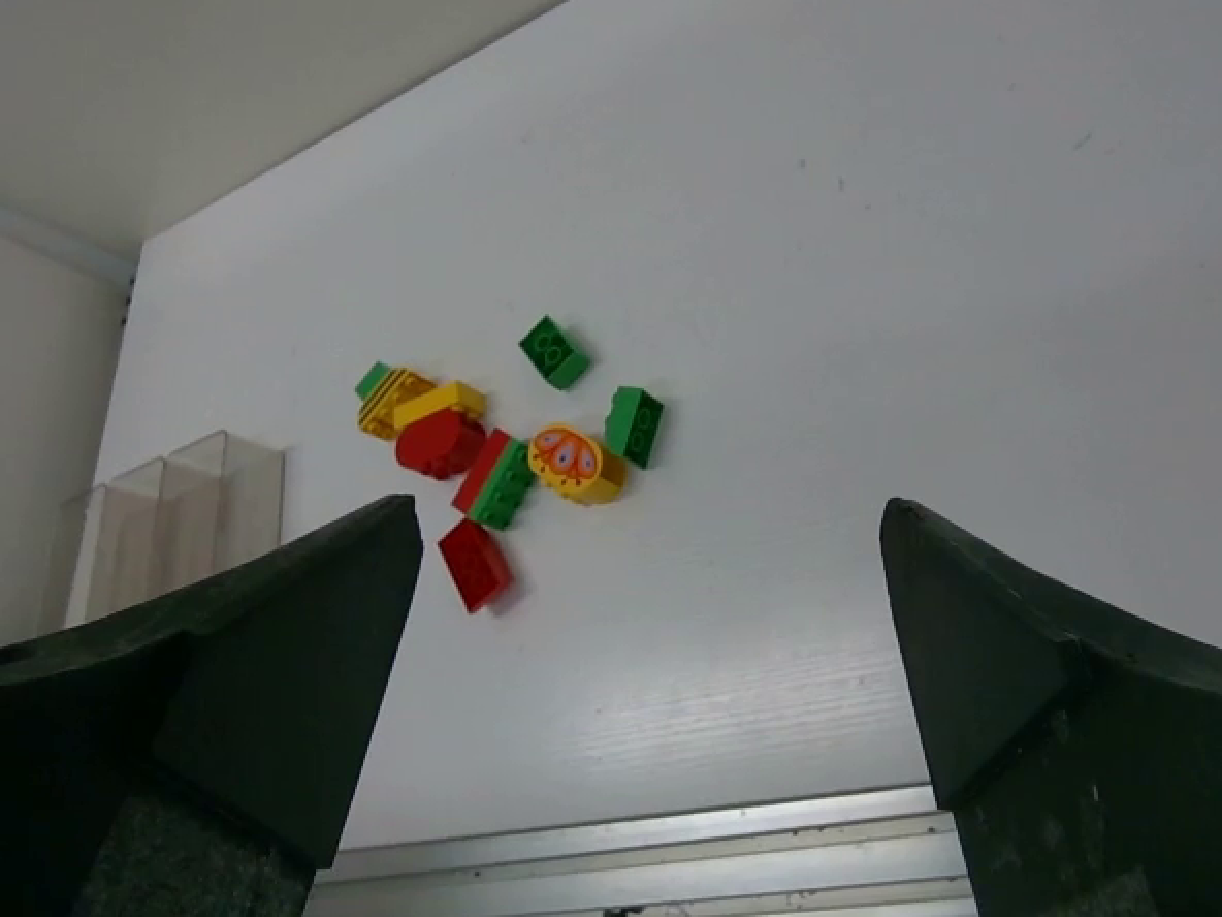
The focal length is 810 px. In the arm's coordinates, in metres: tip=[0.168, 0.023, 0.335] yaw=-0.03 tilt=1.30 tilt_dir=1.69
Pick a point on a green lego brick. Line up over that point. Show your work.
Green lego brick: at (634, 412)
Where the gripper would land: (967, 670)
Offset right in the picture ≈ -0.181 m
Offset up in the picture ≈ 0.164 m
Picture right, in the arm's axes = (cos(yaw), sin(yaw)) = (cos(-0.03), sin(-0.03)) = (1.000, -0.030)
Picture up, in the arm's axes = (-sin(yaw), cos(yaw)) = (0.030, 1.000)
Move = offset right × picture right + offset up × picture up = -0.181 × (1.000, -0.030) + 0.164 × (0.030, 1.000) = (-0.176, 0.169) m
Target = tip + move = (0.168, 0.023) + (-0.176, 0.169) = (-0.008, 0.192) m
Distance to move = √((-0.176)² + 0.169²) = 0.244 m
Lined up to begin with (within 0.02 m)? 0.244 ≥ 0.02, so no
